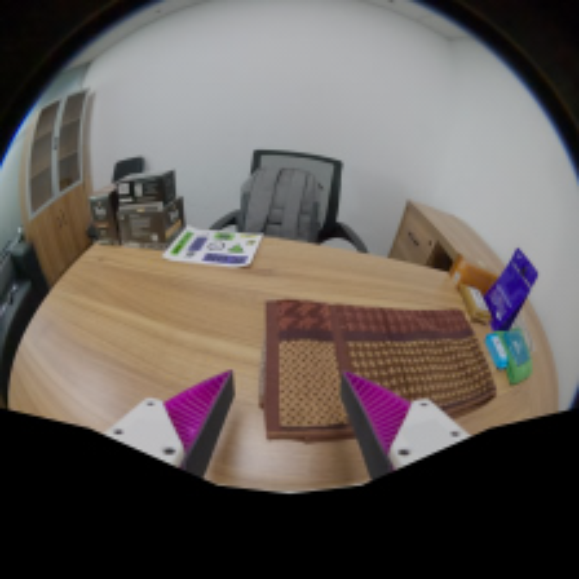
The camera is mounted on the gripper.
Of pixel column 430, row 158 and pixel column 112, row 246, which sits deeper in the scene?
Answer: Pixel column 430, row 158.
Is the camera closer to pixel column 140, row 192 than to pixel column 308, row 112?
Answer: Yep.
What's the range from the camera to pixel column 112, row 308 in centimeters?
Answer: ~29.4 cm.
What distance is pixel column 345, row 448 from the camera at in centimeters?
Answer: ~19.8 cm.
